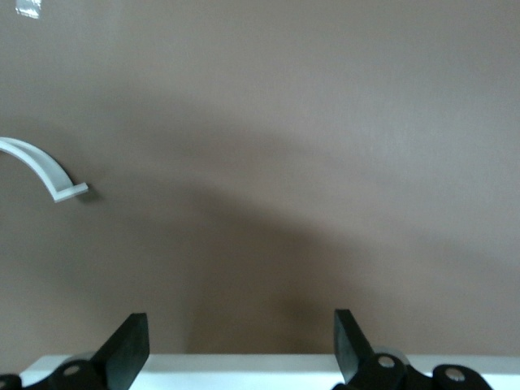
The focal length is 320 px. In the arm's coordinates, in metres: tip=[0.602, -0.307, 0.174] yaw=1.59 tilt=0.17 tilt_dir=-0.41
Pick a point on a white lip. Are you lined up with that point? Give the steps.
White lip: at (260, 370)
Going straight down, the gripper lands at: (265, 216)
Offset right in the picture ≈ 0.010 m
Offset up in the picture ≈ -0.019 m
Picture right, in the arm's axes = (cos(yaw), sin(yaw)) = (cos(1.59), sin(1.59)) = (-0.019, 1.000)
Picture up, in the arm's axes = (-sin(yaw), cos(yaw)) = (-1.000, -0.019)
Move = offset right × picture right + offset up × picture up = 0.010 × (-0.019, 1.000) + (-0.019) × (-1.000, -0.019) = (0.019, 0.010) m
Target = tip + move = (0.602, -0.307) + (0.019, 0.010) = (0.621, -0.297) m
Distance to move = √(0.019² + 0.010²) = 0.021 m
Lined up (within 0.02 m)? 0.021 ≥ 0.02, so no
